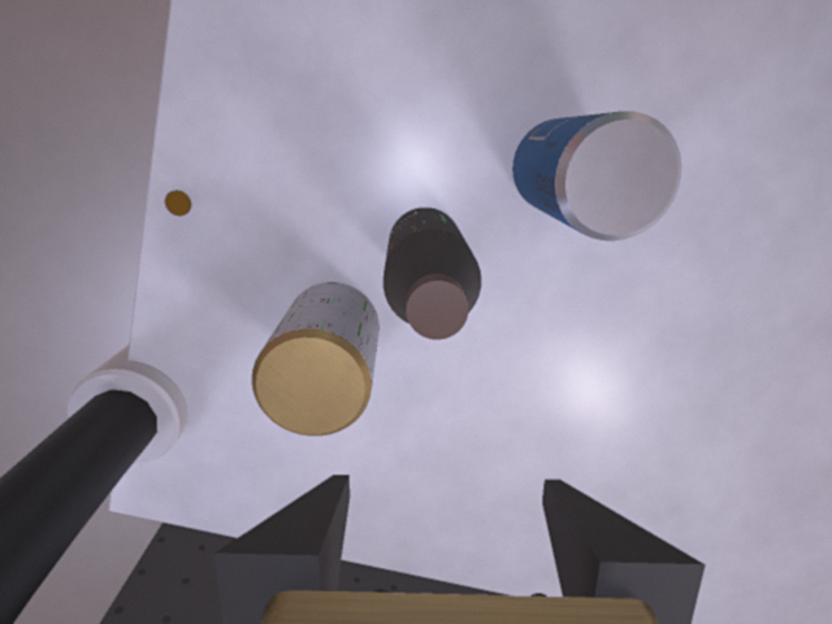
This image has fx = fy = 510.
| remaining TCP advance to the can seen at 319,362 | 14.2 centimetres |
| side offset from the jaws to the bottle | 0.4 centimetres left |
| distance, fingertips to the coin | 31.6 centimetres |
| Up/down (gripper camera) from the gripper axis to the bottle | Up |
| sideways alignment to the can seen at 319,362 | 7.0 centimetres left |
| the can seen at 599,172 forward separation from the gripper tips along the tool axis | 13.3 centimetres |
| gripper aim correction toward the surface at 698,176 | 19.9 centimetres right, 8.4 centimetres up |
